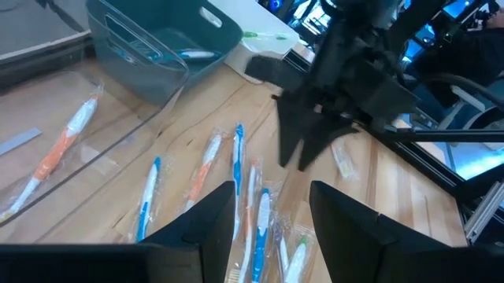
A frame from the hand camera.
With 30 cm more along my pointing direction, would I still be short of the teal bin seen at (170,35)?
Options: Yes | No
Yes
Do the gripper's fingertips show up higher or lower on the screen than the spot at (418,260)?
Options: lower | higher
higher
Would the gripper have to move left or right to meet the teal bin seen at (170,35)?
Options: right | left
left
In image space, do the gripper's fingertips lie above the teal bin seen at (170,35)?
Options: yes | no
no
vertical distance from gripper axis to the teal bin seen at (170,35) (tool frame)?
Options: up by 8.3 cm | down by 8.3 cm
up by 8.3 cm
